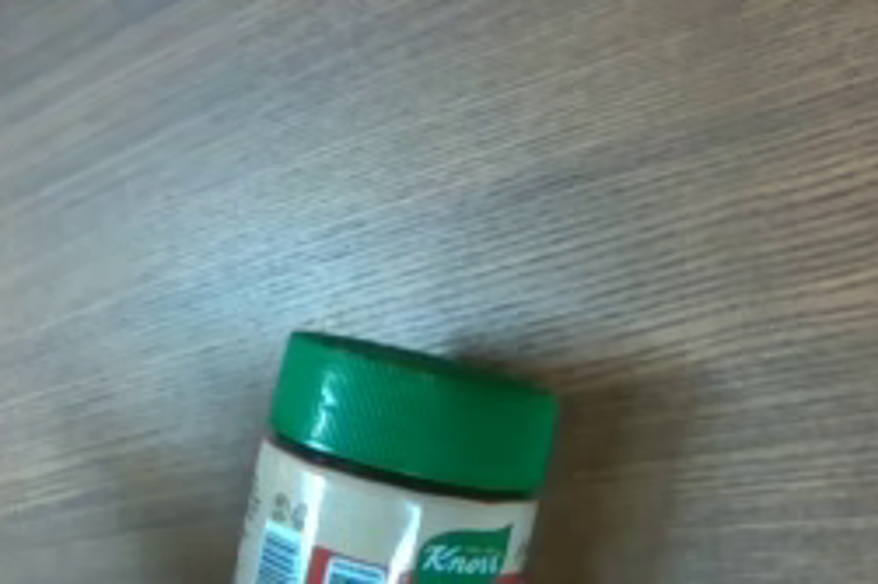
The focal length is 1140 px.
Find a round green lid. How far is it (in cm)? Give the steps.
Pixel: (411, 414)
Edge pixels: (277, 383), (550, 447)
Size in pixels = √((550 - 277)² + (447 - 383)²) = 280 px
Physical size ≈ 6.2 cm
Depth = focal length × physical size / size in pixels = 1140 × 6.2 / 280 = 25.2 cm
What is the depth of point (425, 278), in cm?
31.3
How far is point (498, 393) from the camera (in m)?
0.244
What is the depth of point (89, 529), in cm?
38.0
